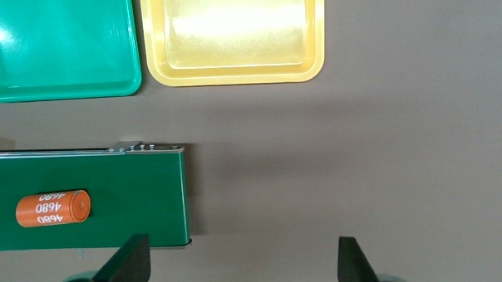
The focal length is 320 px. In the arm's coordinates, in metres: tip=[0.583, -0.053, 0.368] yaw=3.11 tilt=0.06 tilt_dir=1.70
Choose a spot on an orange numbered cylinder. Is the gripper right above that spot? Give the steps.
Orange numbered cylinder: pixel (65, 206)
Spot straight below the gripper: (256, 123)
Error right in the image ≈ -0.269 m
Error up in the image ≈ -0.099 m
Image right, in the arm's axes = (cos(yaw), sin(yaw)) = (cos(3.11), sin(3.11)) = (-1.000, 0.032)
Image up, in the arm's axes = (-sin(yaw), cos(yaw)) = (-0.032, -1.000)
Move = error right * image right + error up * image up = -0.269 * (-1.000, 0.032) + (-0.099) * (-0.032, -1.000) = (0.272, 0.090) m
New position = tip + move = (0.583, -0.053) + (0.272, 0.090) = (0.855, 0.037) m
Distance to move = sqrt(0.272^2 + 0.090^2) = 0.287 m
Lined up (within 0.02 m)? 0.287 >= 0.02, so no
